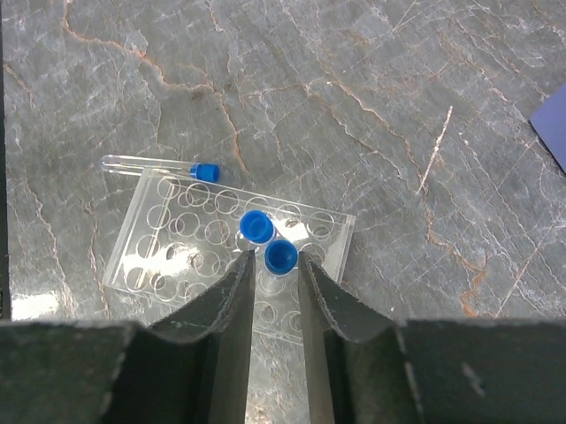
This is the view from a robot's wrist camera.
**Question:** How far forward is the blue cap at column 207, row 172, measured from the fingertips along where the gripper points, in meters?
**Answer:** I'd say 0.093m.

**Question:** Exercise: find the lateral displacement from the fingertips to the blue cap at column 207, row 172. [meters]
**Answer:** Around 0.048m to the left.

